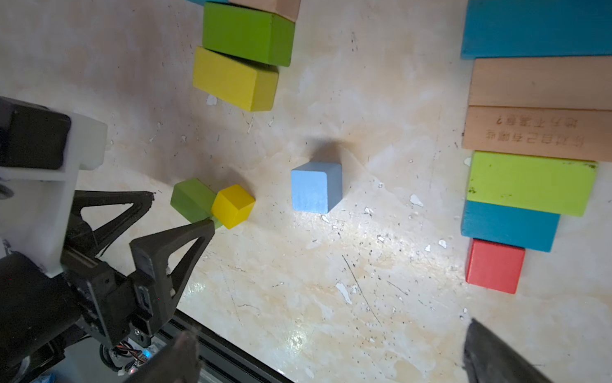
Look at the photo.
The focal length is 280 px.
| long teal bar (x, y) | (x=575, y=19) |
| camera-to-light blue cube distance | 20.4 centimetres. |
